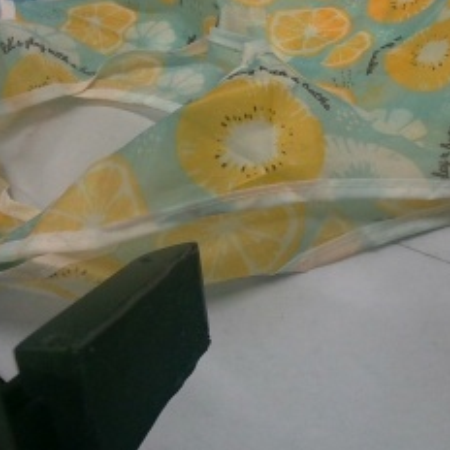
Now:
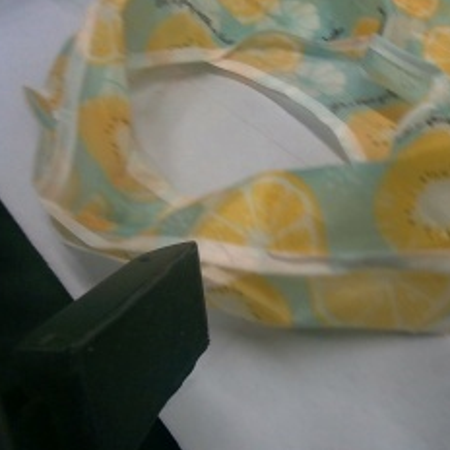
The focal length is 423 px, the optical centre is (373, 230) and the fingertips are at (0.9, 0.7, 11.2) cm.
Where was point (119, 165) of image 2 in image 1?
out of view
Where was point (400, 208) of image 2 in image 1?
[207, 154]
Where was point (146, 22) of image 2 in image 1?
out of view
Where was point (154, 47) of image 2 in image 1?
[12, 92]
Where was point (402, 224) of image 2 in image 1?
[213, 168]
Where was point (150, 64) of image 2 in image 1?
[12, 110]
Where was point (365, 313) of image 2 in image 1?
[215, 266]
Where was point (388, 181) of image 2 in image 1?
[186, 131]
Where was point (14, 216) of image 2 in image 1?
out of view
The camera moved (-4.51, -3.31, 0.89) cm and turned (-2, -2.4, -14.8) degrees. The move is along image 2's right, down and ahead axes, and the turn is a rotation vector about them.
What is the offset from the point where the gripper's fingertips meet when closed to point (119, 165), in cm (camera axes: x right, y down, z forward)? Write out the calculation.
In image 1: out of view, so can't triangulate
Depth ≈ 18.9 cm
Right of the camera ≈ -11.5 cm
Down from the camera ≈ -2.9 cm
From the fingertips = (right, down, depth) - fingertips = (-11.5, -2.9, 18.9) - (0.9, 0.7, 11.2) = (-12.4, -3.6, 7.7) cm
Between the fingers? no
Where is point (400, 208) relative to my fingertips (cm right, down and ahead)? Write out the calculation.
In image 1: (207, 154)
Lens distortion: small
Without the rotation = (207, 154) rotated by (2, 2.4, 14.8) degrees = (252, 102)
Shift in x = 252 - 400 = -148 px
Pixels from centre = 252 - 373 = -121 px
Depth = (focal length · move right - pixels from centre · move ahead) / shift = (423 · (-4.51) - (-121) · 0.89) / (-148) = (-1907.73 - (-107.69)) / (-148) = -1800.04 / (-148) = 12.2 cm
Right of the camera = (x - centre x) · depth / focal length = (400 - 373) · 12.2 / 423 = 0.8 cm
Down from the camera = (y - centre y) · depth / focal length = (208 - 230) · 12.2 / 423 = -0.6 cm
From the fingertips = (right, down, depth) - fingertips = (0.8, -0.6, 12.2) - (0.9, 0.7, 11.2) = (-0.1, -1.3, 1.0) cm
Between the fingers? maybe
